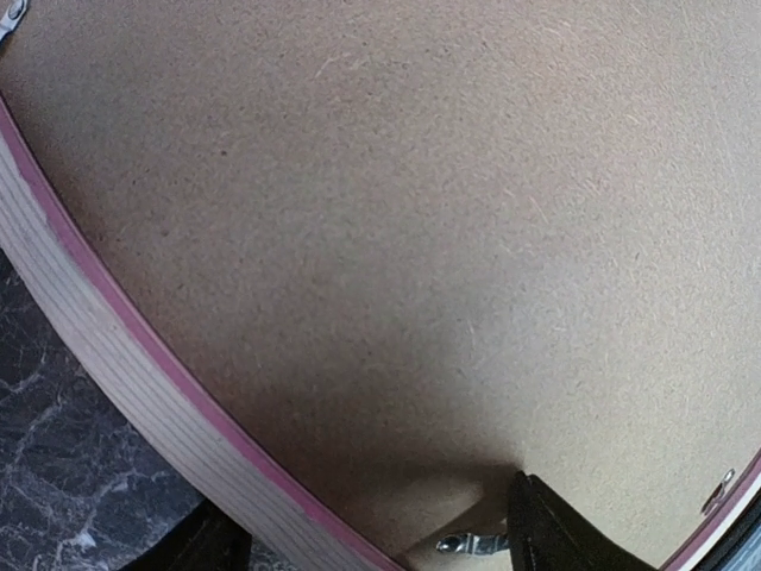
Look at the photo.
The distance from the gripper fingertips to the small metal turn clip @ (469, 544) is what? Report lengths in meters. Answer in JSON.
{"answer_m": 0.03}
